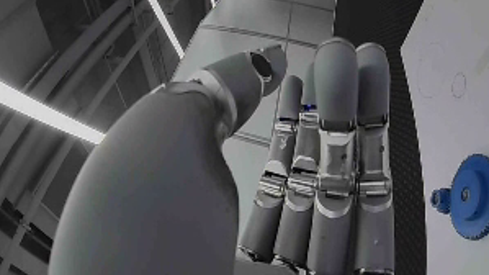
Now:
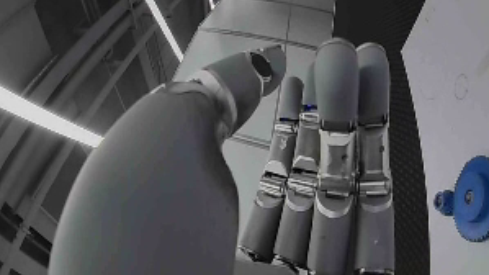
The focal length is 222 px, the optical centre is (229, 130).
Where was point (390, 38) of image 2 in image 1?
[389, 37]
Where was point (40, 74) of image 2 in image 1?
[40, 70]
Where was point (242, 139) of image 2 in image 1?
[242, 136]
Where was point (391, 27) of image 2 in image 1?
[390, 25]
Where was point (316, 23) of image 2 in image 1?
[317, 22]
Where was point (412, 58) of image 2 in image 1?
[411, 56]
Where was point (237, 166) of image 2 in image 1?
[237, 165]
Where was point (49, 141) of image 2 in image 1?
[50, 137]
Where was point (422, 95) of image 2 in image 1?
[421, 94]
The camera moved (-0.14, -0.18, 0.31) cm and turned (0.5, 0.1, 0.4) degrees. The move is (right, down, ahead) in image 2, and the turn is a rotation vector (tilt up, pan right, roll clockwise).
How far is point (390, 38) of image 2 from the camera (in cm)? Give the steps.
Match in image 1: (389, 37)
Lens distortion: too large to triangulate
Estimated depth: about 33.4 cm
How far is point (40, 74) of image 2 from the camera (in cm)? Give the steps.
Match in image 1: (40, 70)
Lens distortion: too large to triangulate
Estimated depth: about 162.9 cm
